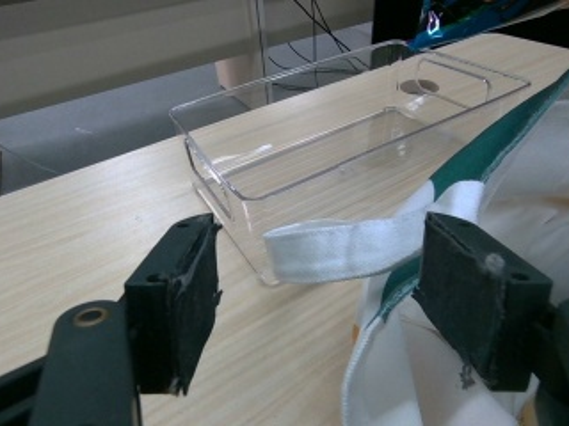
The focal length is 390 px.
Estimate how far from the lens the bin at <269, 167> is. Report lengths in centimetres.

Approximately 37.5 cm.

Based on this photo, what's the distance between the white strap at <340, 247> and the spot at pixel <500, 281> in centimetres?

It's about 9.2 cm.

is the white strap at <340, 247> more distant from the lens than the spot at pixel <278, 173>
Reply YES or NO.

NO

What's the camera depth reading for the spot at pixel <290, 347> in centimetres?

That's 23.1 cm.

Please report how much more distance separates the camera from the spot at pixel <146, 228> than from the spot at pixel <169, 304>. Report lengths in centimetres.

25.4 cm more distance.

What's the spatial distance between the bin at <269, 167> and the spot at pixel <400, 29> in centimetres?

About 119.9 cm, straight-line.

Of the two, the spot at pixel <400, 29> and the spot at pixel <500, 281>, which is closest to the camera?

Should be the spot at pixel <500, 281>.

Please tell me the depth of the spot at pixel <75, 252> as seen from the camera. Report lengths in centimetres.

Looks like 30.9 cm.

